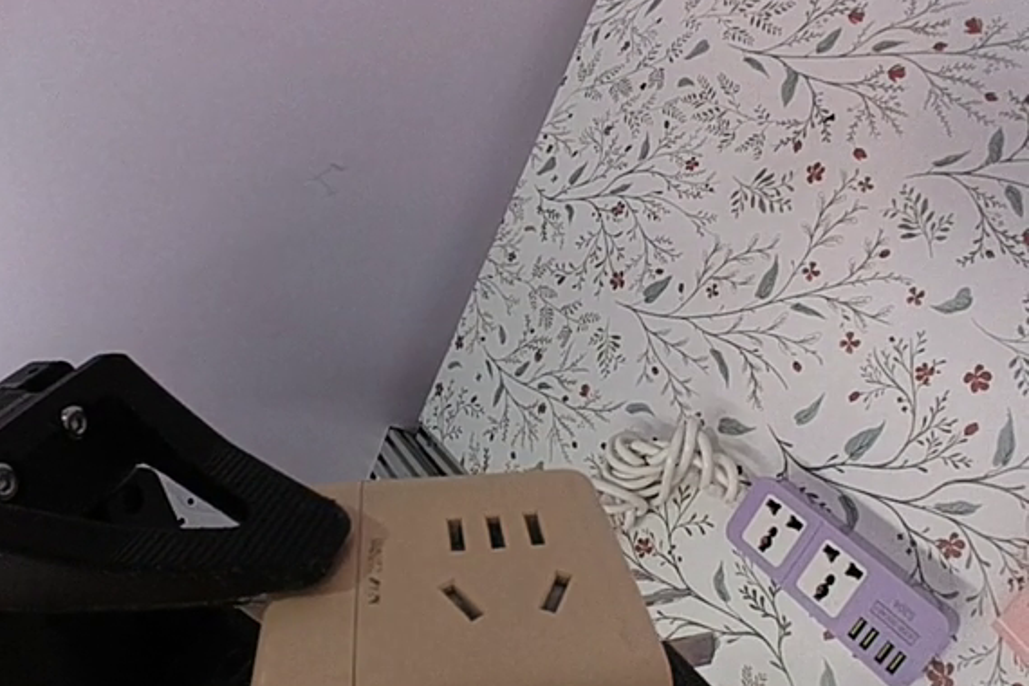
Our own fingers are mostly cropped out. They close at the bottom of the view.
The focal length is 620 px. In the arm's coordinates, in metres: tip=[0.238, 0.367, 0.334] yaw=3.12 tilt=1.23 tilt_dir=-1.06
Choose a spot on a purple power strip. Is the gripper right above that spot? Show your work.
Purple power strip: at (890, 623)
Spot straight below the gripper: (922, 614)
Gap right in the image ≈ -0.019 m
Gap up in the image ≈ 0.001 m
Image right, in the arm's axes = (cos(yaw), sin(yaw)) = (cos(3.12), sin(3.12)) = (-1.000, 0.022)
Image up, in the arm's axes = (-sin(yaw), cos(yaw)) = (-0.022, -1.000)
Move = gap right × image right + gap up × image up = -0.019 × (-1.000, 0.022) + 0.001 × (-0.022, -1.000) = (0.019, -0.001) m
New position = tip + move = (0.238, 0.367) + (0.019, -0.001) = (0.257, 0.366) m
Length of the move = √(0.019² + (-0.001)²) = 0.019 m
Lined up (within 0.02 m)? 0.019 < 0.02, so yes
